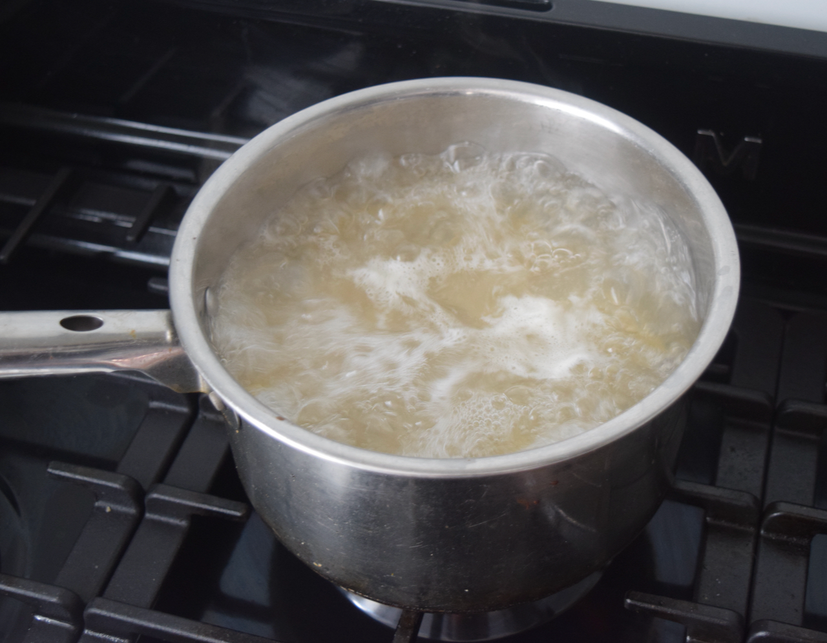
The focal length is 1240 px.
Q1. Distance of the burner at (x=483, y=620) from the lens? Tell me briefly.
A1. It's roughly 47.6 cm from the lens.

